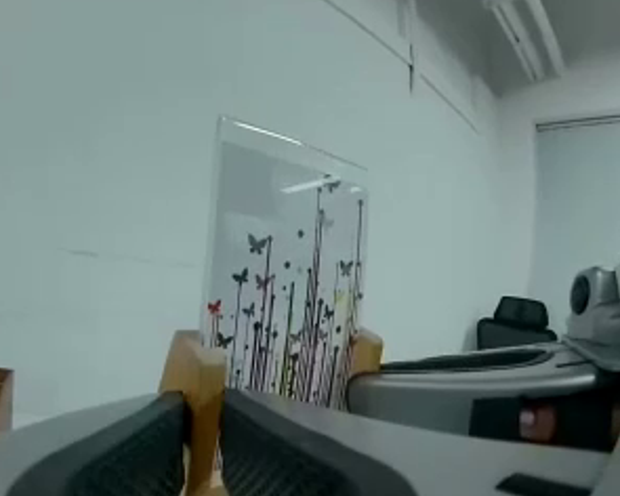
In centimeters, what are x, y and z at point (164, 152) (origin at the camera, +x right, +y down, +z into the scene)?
(-35.7, -24.8, 72.4)

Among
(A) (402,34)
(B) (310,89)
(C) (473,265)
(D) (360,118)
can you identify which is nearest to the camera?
(B) (310,89)

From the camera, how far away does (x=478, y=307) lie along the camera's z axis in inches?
86.87

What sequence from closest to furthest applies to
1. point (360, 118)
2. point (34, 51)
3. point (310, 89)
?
1. point (34, 51)
2. point (310, 89)
3. point (360, 118)

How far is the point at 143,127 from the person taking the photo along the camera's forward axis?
0.680m

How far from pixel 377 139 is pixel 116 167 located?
1.033 metres

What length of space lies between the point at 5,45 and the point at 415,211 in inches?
64.19

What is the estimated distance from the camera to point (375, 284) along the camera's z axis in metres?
1.352

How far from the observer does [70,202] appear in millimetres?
571

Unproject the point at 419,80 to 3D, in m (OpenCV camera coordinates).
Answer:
(0.598, -0.833, 1.575)

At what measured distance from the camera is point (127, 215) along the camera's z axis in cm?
66.8

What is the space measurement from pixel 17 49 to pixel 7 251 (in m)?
0.490

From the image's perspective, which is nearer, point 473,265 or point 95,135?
point 95,135

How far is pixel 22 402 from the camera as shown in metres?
0.498

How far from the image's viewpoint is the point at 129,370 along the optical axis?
2.262 ft

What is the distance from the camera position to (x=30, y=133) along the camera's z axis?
492 mm

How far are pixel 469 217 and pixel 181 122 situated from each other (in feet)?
5.928

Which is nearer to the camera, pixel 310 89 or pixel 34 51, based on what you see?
pixel 34 51

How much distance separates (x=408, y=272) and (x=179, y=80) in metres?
1.246

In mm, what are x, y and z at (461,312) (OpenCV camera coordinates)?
(940, 387, 1999)

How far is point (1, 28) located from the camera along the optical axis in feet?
1.318

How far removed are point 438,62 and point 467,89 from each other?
1.380 feet

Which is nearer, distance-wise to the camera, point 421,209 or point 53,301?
point 53,301
